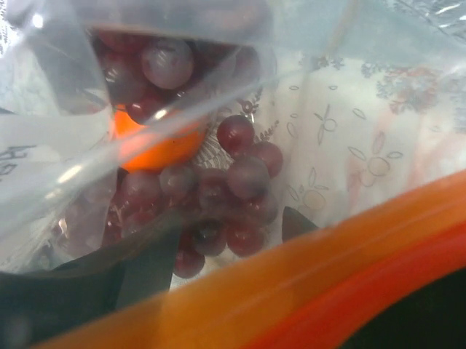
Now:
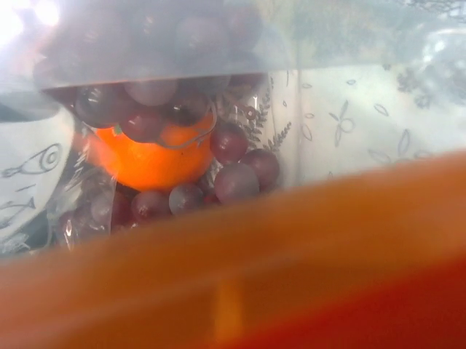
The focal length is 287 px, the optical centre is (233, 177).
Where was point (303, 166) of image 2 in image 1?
[288, 161]
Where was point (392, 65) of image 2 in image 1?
[371, 73]
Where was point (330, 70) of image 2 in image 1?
[316, 75]
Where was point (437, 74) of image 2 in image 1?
[407, 84]
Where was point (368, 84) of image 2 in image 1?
[349, 89]
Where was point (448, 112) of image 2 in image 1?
[416, 117]
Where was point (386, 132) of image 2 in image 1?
[364, 133]
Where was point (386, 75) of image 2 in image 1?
[364, 83]
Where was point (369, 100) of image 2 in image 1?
[350, 104]
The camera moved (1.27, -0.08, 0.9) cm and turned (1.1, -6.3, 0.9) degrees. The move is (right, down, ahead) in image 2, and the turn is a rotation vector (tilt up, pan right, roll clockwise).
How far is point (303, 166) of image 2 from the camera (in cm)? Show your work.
Match in image 1: (288, 161)
Lens distortion: small
With the camera's turn undone = (288, 161) rotated by (-1.1, 6.3, -0.9) degrees = (321, 165)
Shift in x = 321 - 303 = 18 px
Pixels from centre = 321 - 233 = 88 px
Depth = (focal length * move right - pixels from centre * move ahead) / shift = (287 * 1.27 - 88 * 0.9) / 18 = (364.49 - 79.2) / 18 = 285.29 / 18 = 15.8 cm
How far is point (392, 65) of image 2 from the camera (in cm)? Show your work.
Match in image 1: (371, 73)
Lens distortion: small
With the camera's turn undone = (371, 73) rotated by (-1.1, 6.3, -0.9) degrees = (409, 70)
Shift in x = 409 - 392 = 17 px
Pixels from centre = 409 - 233 = 176 px
Depth = (focal length * move right - pixels from centre * move ahead) / shift = (287 * 1.27 - 176 * 0.9) / 17 = (364.49 - 158.4) / 17 = 206.09 / 17 = 12.1 cm
